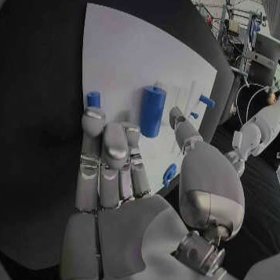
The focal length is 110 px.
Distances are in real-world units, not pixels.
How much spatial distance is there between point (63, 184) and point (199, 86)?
1.129 ft

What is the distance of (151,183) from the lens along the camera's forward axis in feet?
1.031

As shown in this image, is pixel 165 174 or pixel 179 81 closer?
pixel 179 81

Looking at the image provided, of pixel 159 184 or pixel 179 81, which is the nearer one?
pixel 179 81

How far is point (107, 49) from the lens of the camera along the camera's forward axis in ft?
0.327

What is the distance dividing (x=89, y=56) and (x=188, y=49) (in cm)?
18.0

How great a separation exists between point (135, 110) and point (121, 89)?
0.038 m

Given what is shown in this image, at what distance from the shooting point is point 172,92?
7.43 inches

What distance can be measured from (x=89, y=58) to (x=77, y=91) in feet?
0.108

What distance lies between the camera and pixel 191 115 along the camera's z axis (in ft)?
0.872

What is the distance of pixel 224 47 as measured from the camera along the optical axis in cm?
84.1

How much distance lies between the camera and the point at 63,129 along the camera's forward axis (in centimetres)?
11.5

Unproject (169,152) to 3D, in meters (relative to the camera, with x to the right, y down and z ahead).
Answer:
(0.086, 0.029, 0.294)

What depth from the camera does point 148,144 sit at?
21.5 centimetres

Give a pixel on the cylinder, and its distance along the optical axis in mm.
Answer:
(154,111), 143 mm

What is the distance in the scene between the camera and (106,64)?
10.8 cm

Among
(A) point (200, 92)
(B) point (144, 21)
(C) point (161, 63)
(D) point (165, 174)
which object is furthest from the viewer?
(D) point (165, 174)

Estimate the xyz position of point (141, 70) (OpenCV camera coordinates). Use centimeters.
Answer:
(0.1, -7.9, 13.6)
